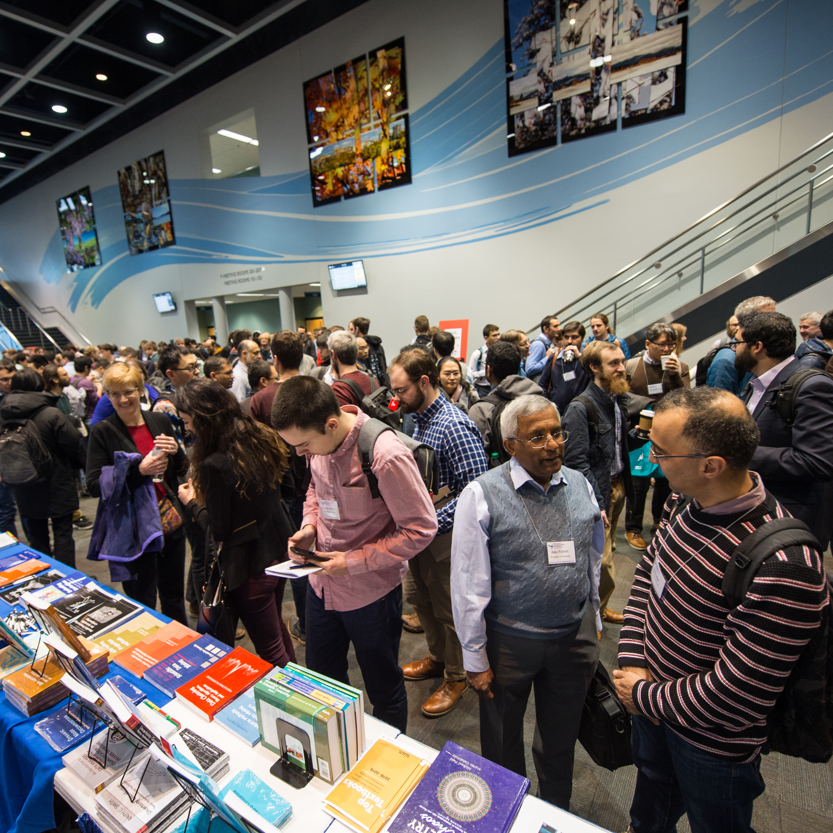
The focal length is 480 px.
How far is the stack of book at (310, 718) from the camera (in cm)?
112.6
